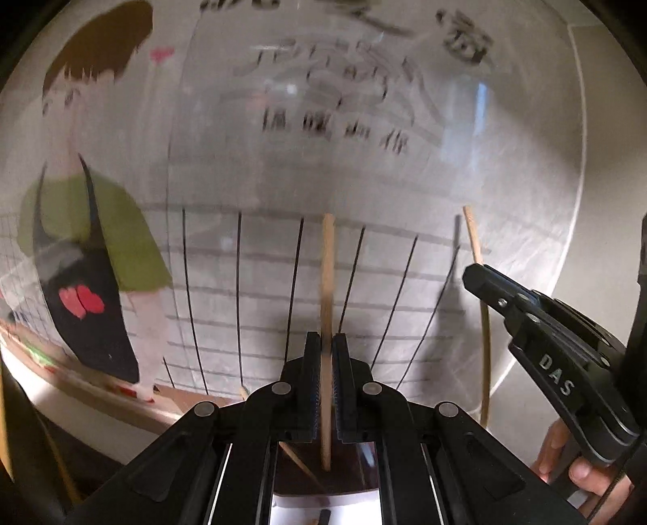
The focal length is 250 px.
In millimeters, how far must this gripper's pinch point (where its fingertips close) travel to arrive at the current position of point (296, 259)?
58

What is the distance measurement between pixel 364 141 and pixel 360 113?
0.060 feet

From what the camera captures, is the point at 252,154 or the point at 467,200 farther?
the point at 467,200

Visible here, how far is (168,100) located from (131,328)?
0.633 ft

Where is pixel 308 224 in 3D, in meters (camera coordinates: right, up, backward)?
(-0.010, 0.030, -0.156)

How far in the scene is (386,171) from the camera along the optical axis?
0.14m

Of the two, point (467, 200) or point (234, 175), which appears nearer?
point (234, 175)

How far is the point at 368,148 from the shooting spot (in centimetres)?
13.8

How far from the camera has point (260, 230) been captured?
15.4 centimetres

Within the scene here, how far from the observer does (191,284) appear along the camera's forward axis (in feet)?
0.54

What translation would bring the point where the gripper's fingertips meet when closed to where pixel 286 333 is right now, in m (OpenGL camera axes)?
(-0.029, -0.013, -0.060)

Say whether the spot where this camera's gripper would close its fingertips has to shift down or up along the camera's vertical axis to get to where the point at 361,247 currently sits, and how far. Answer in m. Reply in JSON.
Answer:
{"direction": "up", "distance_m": 0.052}

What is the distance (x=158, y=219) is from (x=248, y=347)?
4.81 inches

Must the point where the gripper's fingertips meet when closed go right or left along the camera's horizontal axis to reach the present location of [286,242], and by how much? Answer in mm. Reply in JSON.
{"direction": "left", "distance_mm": 24}

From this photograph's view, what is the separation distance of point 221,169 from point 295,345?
5.63 inches

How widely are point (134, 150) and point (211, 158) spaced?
6.3cm

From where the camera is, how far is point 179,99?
109 mm

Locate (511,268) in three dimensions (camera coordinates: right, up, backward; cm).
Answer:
(18.0, 0.4, -18.9)

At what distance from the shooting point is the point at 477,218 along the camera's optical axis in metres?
0.16

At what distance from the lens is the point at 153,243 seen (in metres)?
0.15

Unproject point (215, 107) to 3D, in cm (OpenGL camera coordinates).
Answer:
(-6.6, 10.1, -11.6)

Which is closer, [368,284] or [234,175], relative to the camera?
[234,175]

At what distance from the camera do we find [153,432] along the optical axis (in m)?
0.23

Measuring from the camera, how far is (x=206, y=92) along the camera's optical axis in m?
0.11

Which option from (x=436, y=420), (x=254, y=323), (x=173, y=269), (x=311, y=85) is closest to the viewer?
(x=436, y=420)

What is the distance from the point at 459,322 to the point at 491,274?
10.5 cm

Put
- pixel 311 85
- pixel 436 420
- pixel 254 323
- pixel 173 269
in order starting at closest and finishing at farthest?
pixel 436 420, pixel 311 85, pixel 173 269, pixel 254 323
